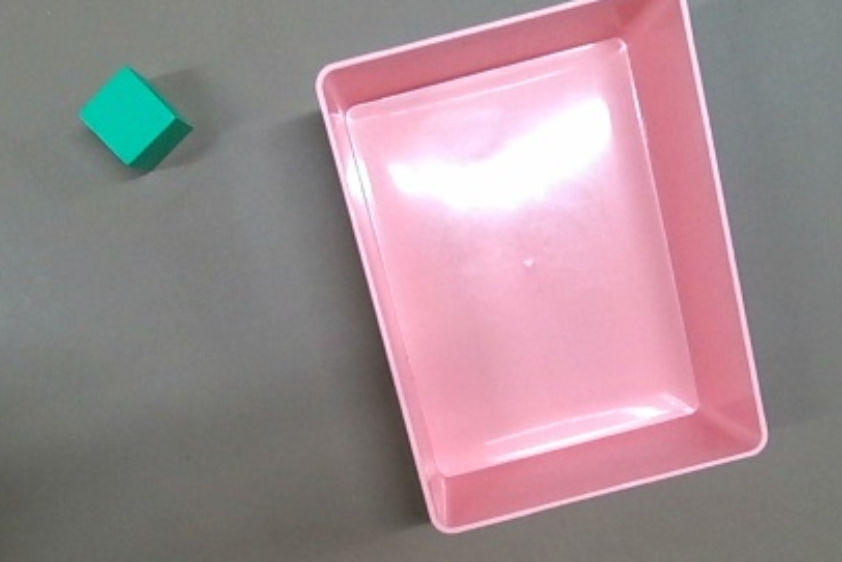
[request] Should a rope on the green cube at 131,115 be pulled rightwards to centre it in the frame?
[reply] Yes
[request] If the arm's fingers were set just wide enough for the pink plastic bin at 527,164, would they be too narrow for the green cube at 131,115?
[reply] No
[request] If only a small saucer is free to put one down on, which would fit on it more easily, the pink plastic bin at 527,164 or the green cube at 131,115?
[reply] The green cube
